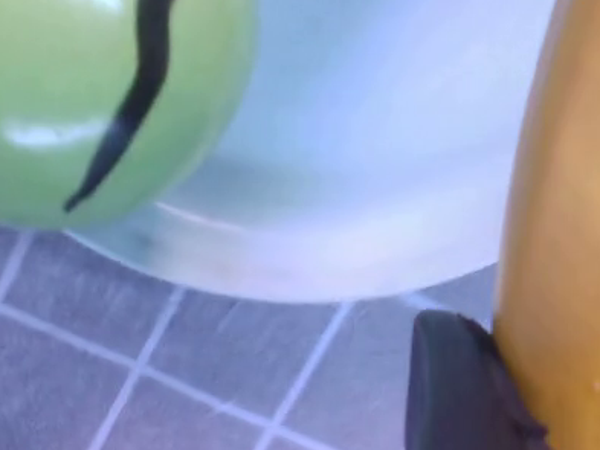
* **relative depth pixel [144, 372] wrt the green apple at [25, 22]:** 10.5 cm
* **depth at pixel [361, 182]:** 21.7 cm
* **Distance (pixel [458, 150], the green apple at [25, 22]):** 11.2 cm
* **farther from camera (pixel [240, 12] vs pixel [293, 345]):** pixel [293, 345]
